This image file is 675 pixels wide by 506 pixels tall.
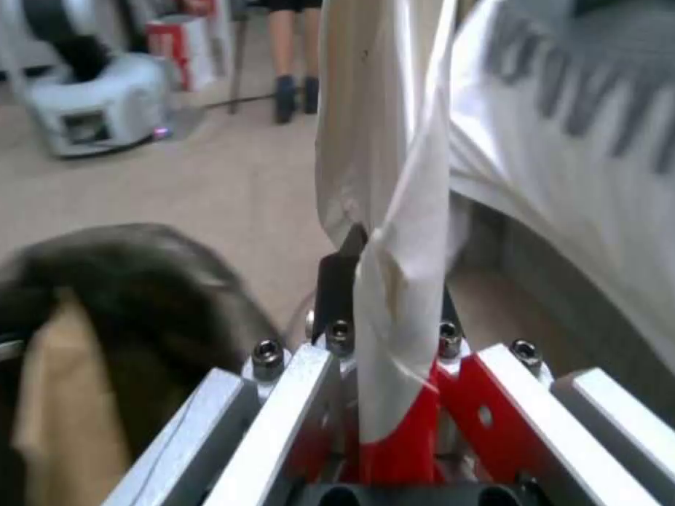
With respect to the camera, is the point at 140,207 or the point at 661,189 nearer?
the point at 661,189

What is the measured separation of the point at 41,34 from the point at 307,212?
1.165 m

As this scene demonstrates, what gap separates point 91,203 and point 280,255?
0.828 meters

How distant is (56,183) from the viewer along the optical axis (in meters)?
1.481

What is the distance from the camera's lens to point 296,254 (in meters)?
1.075

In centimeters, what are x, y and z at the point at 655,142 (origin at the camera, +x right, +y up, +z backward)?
(38.7, 10.1, -42.4)

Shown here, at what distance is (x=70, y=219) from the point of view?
1288mm

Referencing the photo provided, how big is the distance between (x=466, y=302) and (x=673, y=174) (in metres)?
0.501

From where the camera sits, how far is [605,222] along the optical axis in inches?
19.76

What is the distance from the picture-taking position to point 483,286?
904mm

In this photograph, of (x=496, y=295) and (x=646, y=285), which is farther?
(x=496, y=295)

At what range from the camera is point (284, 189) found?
133.3 centimetres

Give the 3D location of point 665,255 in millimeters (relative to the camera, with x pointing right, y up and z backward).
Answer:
(403, -2, -428)

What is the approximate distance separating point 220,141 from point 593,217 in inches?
59.55

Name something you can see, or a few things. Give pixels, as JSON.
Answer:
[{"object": "cup", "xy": [387, 205]}, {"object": "bin", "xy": [151, 278]}]

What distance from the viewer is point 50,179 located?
1.515 meters

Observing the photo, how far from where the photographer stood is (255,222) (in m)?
1.205

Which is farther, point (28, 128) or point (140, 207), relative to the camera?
point (28, 128)
